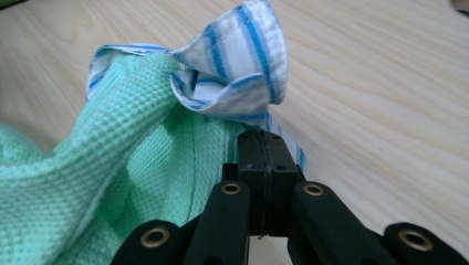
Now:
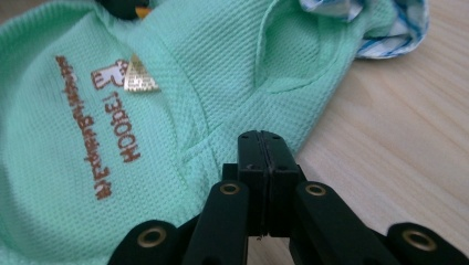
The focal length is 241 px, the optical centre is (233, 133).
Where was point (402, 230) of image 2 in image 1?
on the gripper
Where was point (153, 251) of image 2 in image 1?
on the gripper
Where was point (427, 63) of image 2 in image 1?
hidden
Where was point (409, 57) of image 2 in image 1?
hidden
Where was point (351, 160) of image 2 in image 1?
out of view
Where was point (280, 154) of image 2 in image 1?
on the gripper
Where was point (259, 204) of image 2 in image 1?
on the gripper
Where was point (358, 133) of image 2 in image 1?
out of view
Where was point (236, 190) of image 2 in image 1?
on the gripper
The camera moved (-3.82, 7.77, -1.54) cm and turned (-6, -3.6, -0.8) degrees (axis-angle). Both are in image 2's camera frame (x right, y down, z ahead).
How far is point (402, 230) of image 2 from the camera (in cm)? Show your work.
Same point in image 1: it moves with the camera, so can't triangulate
Depth by eye ≈ 5.6 cm
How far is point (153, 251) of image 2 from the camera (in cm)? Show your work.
Same point in image 1: it moves with the camera, so can't triangulate
Depth by eye ≈ 5.2 cm
